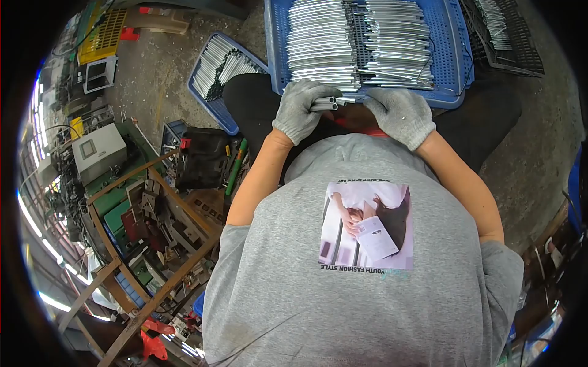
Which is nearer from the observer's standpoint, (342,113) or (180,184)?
(342,113)

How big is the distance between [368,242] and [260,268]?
0.12 meters

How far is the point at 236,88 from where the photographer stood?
40.0 cm

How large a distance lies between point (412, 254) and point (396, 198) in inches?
2.49

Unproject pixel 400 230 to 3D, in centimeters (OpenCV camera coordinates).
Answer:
(9.2, 4.6, 16.5)

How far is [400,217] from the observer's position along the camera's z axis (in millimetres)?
171

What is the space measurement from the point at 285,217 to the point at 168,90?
1.44m

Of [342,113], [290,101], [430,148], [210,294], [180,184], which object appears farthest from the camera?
[180,184]

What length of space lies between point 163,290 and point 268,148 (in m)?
0.57

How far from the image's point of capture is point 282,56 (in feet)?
1.22

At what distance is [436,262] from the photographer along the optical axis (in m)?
0.13

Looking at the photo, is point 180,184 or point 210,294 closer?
point 210,294

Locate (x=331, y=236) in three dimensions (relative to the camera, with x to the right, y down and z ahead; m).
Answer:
(0.024, 0.054, 0.183)

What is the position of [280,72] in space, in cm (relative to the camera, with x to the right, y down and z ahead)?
(-6.4, -25.9, 38.4)

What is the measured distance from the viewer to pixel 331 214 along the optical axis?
192 millimetres

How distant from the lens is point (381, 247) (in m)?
0.16

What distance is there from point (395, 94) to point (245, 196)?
0.966ft

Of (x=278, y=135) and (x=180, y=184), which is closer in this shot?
(x=278, y=135)

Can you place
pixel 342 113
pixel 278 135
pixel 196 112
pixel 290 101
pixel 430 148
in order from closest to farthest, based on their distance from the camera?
pixel 430 148, pixel 290 101, pixel 278 135, pixel 342 113, pixel 196 112

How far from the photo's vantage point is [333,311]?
0.449 feet

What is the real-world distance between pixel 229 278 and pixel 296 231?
11.7 cm

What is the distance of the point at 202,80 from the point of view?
717 mm

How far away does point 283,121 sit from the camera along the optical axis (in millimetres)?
299
